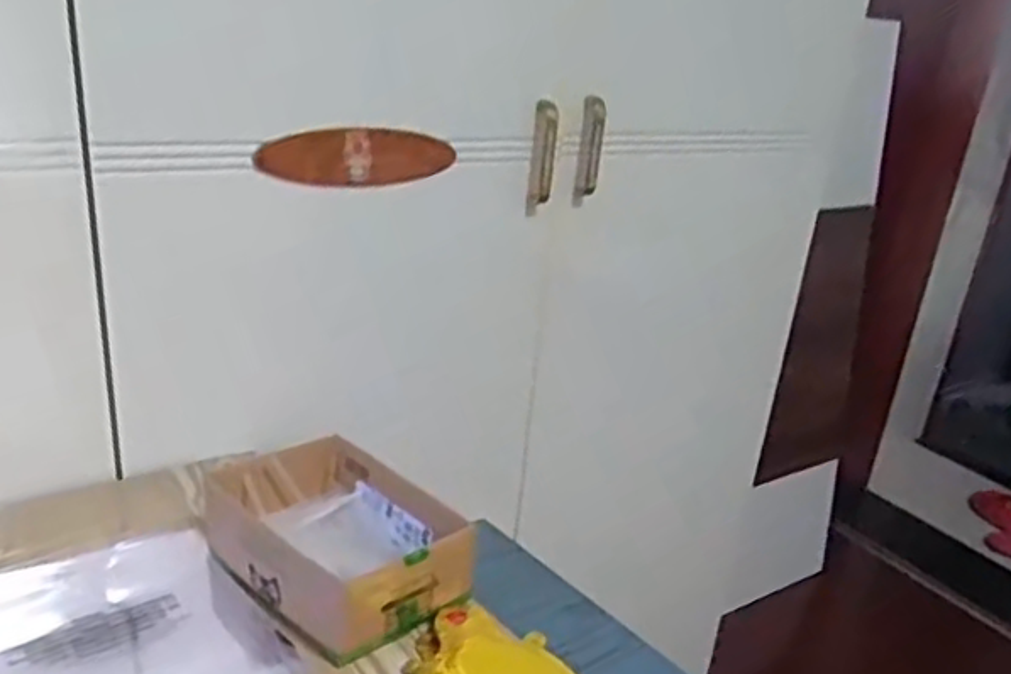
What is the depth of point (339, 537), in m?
0.692
